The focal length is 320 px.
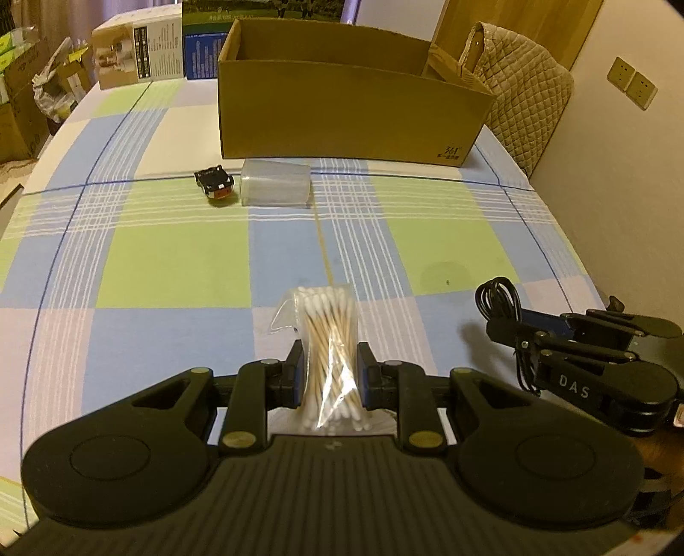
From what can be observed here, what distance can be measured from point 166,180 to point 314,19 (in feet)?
1.203

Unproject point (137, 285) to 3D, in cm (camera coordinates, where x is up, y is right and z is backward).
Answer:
(-1.4, -17.5, -24.7)

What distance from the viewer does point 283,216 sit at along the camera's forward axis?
321mm

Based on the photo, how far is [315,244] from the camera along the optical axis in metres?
0.308

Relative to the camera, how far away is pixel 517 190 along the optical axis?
44.2cm

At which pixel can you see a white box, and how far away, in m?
[137,51], 0.386 m

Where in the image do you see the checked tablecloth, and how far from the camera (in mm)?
(180,256), 272 mm

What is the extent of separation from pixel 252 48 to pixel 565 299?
1.901 ft

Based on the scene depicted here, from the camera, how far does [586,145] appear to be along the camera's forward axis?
0.683 metres

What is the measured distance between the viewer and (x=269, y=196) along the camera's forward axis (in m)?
0.318

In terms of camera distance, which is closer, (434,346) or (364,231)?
(434,346)

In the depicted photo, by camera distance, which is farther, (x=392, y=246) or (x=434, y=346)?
(x=392, y=246)

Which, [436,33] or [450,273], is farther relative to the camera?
[436,33]

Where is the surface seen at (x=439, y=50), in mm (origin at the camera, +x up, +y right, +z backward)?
(367, 177, -417)

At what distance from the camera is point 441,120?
1.155 ft

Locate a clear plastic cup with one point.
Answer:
(275, 184)

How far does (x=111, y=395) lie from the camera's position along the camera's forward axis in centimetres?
18.9

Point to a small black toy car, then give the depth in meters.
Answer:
[215,181], 0.305 meters

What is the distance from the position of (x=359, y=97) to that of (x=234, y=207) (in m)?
0.180

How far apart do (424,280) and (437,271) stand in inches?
0.82

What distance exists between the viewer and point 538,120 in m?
0.753

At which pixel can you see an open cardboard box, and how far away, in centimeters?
(342,111), 32.6 centimeters
